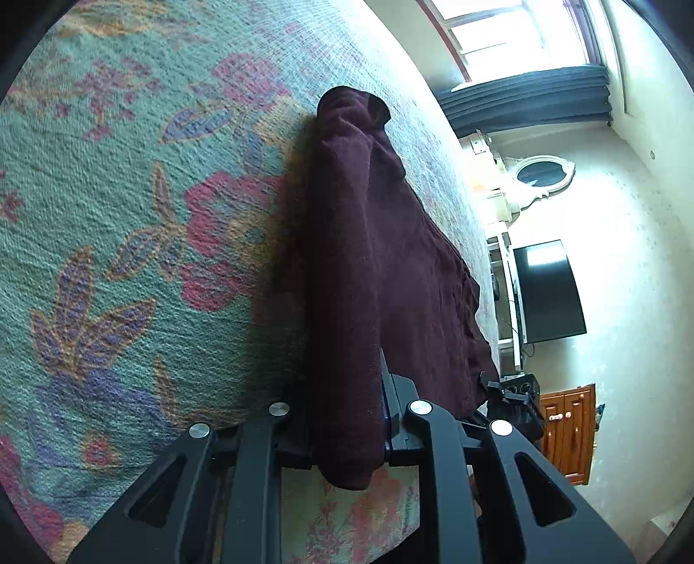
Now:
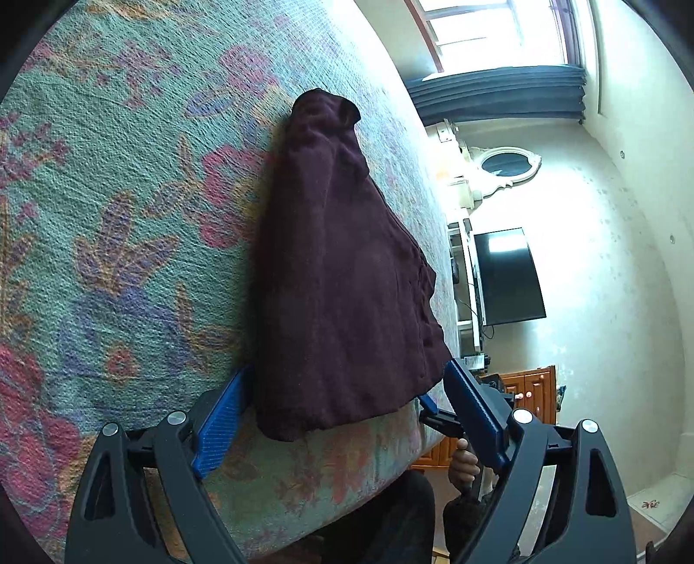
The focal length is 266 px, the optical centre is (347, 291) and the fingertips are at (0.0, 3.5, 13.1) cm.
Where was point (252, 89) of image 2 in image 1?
[256, 101]
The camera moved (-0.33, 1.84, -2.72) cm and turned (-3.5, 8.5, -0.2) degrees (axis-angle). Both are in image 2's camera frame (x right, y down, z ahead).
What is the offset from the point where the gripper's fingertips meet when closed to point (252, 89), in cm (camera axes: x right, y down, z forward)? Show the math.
Match in image 1: (256, 101)
Lens distortion: too large to triangulate
Estimated depth ≈ 11.7 cm
Right of the camera ≈ -5.7 cm
Down from the camera ≈ -12.1 cm
Offset = (right, down, depth) - fingertips = (-5.7, -12.1, 11.7) - (0.0, 3.5, 13.1) = (-5.7, -15.6, -1.4) cm
Would closing now pinch that exact spot? no
